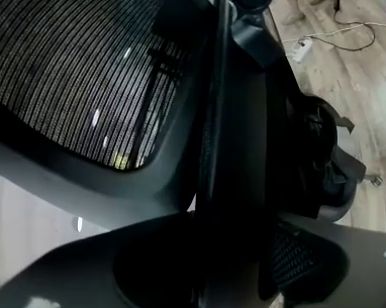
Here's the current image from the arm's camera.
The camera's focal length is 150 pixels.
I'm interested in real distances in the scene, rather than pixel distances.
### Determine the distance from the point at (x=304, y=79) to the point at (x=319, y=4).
86.1 centimeters

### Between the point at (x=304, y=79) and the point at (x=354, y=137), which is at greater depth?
the point at (x=304, y=79)

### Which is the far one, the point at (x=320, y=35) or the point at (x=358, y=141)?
the point at (x=320, y=35)

